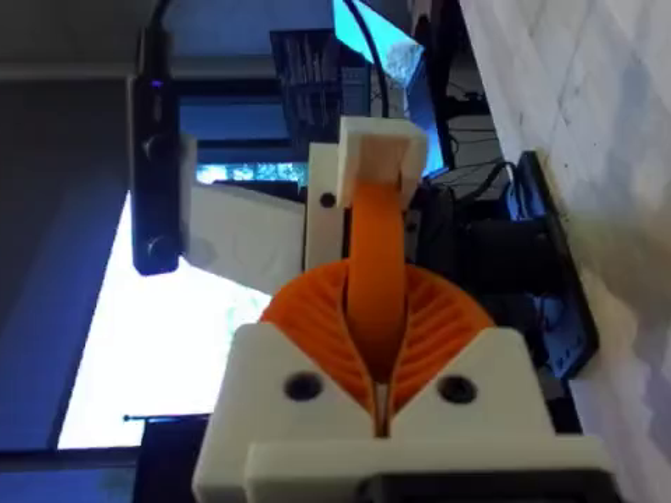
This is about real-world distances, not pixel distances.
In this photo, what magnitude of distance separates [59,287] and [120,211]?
21.06 inches

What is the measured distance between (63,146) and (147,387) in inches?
67.64

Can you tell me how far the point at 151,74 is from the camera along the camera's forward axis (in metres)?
0.305

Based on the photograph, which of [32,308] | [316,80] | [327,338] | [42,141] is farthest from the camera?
[42,141]

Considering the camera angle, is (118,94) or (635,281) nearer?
(635,281)

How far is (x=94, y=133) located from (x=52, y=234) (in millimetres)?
738

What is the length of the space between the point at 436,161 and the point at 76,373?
2320 mm

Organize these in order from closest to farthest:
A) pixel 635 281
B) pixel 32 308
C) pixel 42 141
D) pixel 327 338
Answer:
1. pixel 327 338
2. pixel 635 281
3. pixel 32 308
4. pixel 42 141

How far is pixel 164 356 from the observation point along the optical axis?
2.637m

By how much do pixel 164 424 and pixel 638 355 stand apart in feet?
7.058

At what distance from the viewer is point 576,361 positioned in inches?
14.58

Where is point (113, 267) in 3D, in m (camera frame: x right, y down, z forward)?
(-1.210, 0.087, 2.881)

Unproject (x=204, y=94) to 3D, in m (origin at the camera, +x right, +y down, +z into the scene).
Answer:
(-0.888, -1.078, 3.539)

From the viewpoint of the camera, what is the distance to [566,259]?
1.276ft

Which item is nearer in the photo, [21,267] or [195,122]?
[21,267]

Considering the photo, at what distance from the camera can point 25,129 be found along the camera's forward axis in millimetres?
3379

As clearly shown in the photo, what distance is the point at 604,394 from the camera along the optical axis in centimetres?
35.0

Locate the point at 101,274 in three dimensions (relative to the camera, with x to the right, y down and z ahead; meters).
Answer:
(-1.281, 0.126, 2.891)

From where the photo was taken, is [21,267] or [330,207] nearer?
[330,207]

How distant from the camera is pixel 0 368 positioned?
2.662 metres

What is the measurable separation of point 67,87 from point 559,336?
387.6 centimetres

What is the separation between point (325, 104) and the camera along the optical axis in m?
2.065

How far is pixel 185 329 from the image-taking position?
8.874ft
